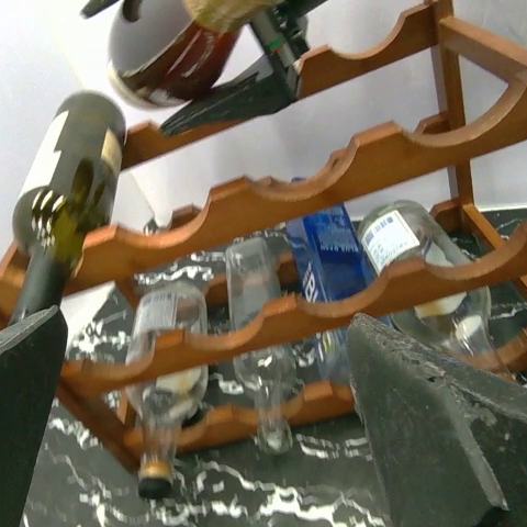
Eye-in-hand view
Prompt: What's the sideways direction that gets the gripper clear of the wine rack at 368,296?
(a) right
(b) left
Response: b

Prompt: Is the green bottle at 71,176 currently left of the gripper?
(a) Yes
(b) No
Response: a

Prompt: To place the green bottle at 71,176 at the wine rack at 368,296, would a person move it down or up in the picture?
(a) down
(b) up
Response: a

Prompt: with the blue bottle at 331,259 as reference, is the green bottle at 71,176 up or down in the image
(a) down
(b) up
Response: b

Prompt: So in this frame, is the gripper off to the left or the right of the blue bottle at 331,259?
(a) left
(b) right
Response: a

